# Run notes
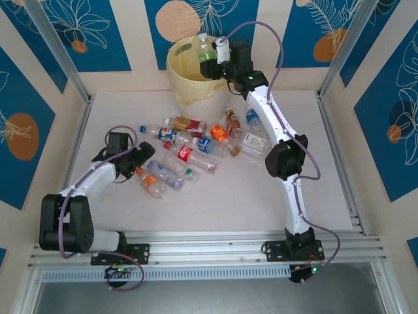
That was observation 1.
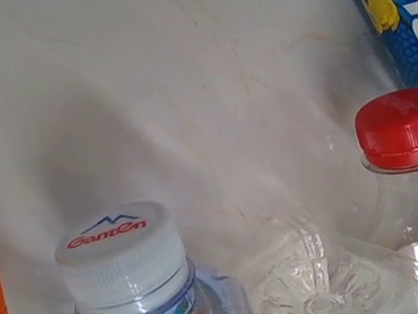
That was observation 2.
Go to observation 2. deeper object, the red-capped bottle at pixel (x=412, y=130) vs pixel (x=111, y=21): the red-capped bottle at pixel (x=412, y=130)
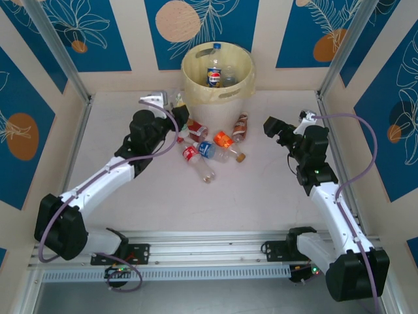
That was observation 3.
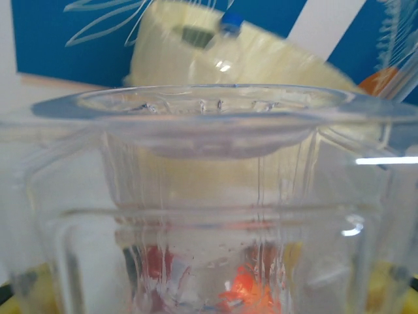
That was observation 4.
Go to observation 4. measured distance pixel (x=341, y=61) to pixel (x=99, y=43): 48.6 cm
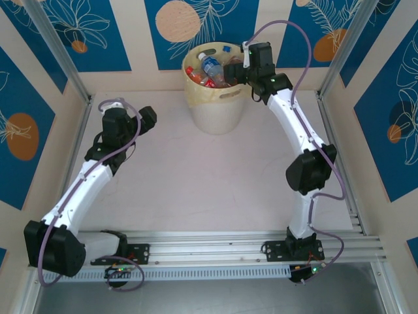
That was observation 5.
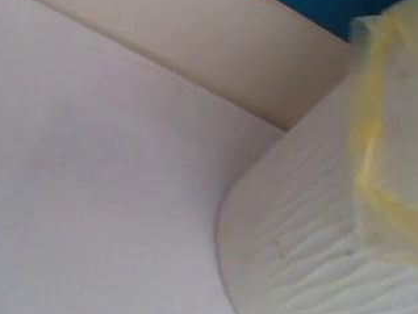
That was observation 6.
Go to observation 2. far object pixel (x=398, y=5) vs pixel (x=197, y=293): pixel (x=398, y=5)
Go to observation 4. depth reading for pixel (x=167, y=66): 21.4 cm
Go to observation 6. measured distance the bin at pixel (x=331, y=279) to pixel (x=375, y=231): 6.5 cm
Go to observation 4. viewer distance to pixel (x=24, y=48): 35.2 cm
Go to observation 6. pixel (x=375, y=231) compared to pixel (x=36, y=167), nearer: pixel (x=375, y=231)
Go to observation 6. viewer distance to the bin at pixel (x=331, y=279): 34.6 cm
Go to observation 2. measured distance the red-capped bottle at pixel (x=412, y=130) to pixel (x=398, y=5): 4.1 cm
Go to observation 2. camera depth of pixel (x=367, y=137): 18.5 cm
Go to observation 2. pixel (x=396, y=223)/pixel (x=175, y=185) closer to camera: pixel (x=175, y=185)
